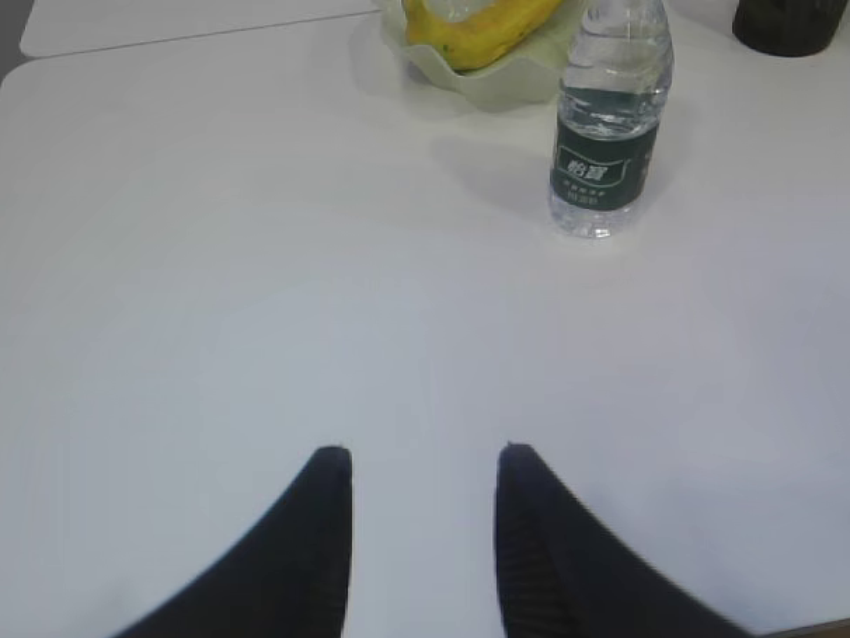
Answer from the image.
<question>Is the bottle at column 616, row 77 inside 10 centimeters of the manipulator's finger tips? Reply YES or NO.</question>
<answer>NO</answer>
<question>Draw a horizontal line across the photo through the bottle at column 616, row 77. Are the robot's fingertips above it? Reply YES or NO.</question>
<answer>NO</answer>
